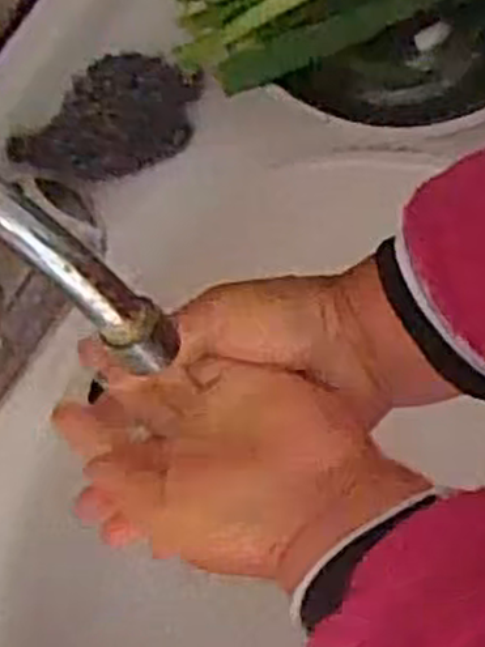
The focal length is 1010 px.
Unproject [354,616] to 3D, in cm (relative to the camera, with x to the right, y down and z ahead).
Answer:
(3.6, 9.3, 31.4)

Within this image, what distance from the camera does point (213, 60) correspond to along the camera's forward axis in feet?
1.79

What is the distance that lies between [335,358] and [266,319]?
0.03m

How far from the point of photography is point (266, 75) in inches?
21.81

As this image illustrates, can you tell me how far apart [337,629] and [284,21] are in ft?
1.12

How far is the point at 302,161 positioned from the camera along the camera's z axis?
59.4 cm

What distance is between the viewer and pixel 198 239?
1.986ft

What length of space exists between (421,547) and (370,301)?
129mm

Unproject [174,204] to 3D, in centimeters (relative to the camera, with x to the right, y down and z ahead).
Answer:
(-3.7, -6.6, 59.5)

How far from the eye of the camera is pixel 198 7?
54.0cm

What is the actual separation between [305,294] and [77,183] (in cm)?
20.2

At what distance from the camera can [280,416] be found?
39.0 centimetres

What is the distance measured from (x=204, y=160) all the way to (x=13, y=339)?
148 millimetres

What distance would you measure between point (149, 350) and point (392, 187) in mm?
286

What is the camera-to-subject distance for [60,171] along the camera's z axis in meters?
0.58

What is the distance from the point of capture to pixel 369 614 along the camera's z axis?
311 millimetres

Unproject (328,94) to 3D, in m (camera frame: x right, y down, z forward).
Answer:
(0.051, -0.130, 0.600)

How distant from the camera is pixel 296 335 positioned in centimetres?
41.8
